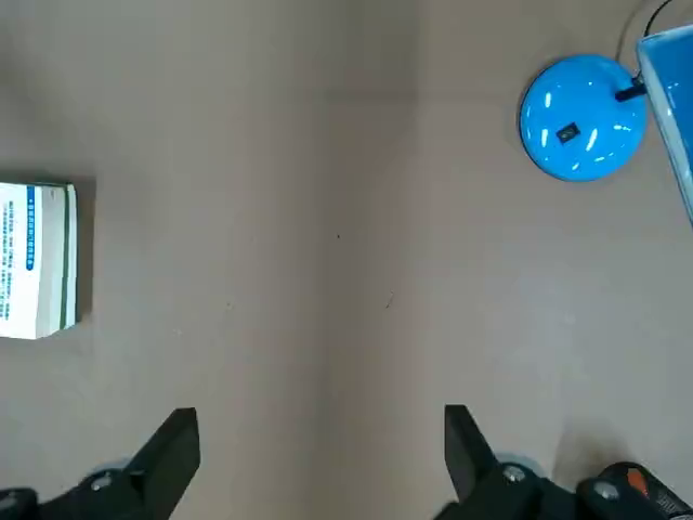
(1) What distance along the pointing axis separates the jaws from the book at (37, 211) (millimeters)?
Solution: 300mm
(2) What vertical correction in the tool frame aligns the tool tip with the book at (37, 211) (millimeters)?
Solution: up: 74mm
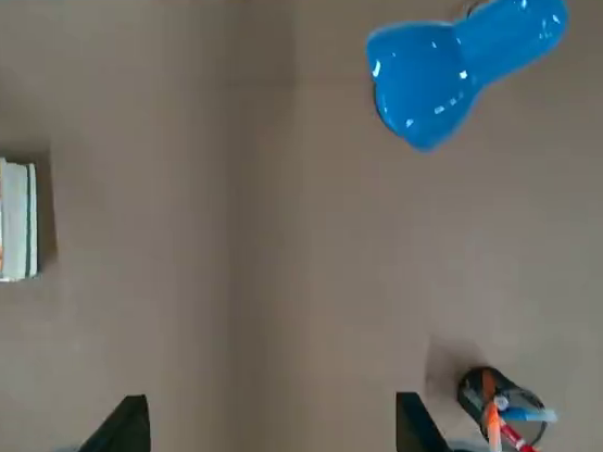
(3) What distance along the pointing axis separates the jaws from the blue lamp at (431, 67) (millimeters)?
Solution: 180mm
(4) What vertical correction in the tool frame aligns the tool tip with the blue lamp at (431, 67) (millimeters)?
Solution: up: 171mm
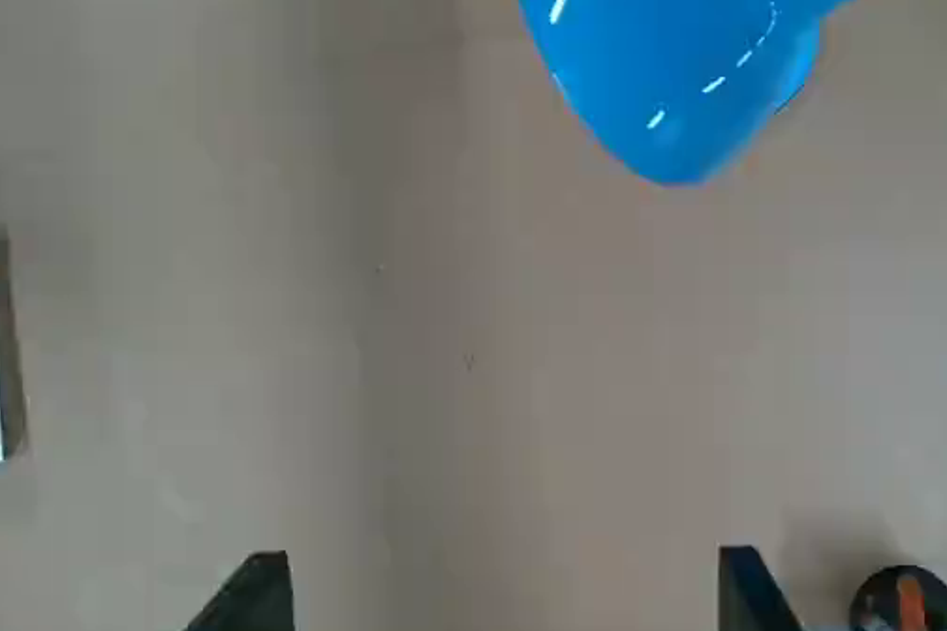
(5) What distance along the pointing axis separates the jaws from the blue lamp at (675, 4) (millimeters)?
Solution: 80mm
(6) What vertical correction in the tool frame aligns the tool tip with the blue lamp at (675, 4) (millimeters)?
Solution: up: 135mm
